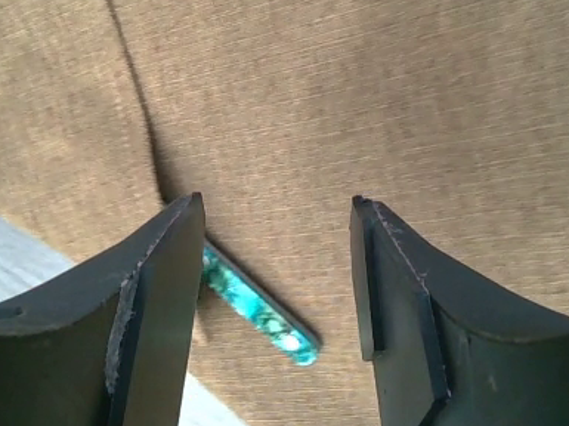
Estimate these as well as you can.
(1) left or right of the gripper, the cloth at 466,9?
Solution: Right.
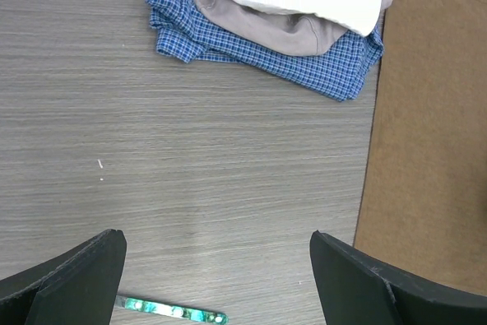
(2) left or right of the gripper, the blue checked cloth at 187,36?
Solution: Left.
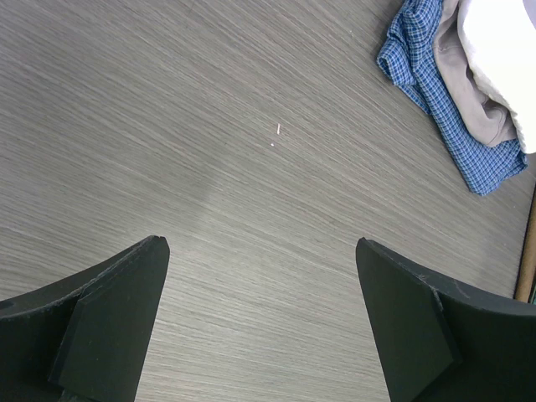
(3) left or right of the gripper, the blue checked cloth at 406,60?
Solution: Right.
